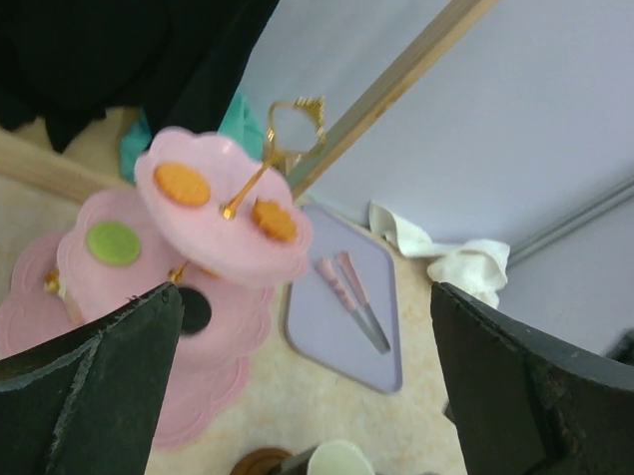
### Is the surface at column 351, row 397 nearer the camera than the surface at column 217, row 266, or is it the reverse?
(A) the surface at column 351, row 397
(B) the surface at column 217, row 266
B

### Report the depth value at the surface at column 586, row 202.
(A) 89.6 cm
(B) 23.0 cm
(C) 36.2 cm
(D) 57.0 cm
A

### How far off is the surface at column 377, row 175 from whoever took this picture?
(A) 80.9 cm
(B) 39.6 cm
A

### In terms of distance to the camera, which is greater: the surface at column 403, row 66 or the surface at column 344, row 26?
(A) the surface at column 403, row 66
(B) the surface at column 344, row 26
B

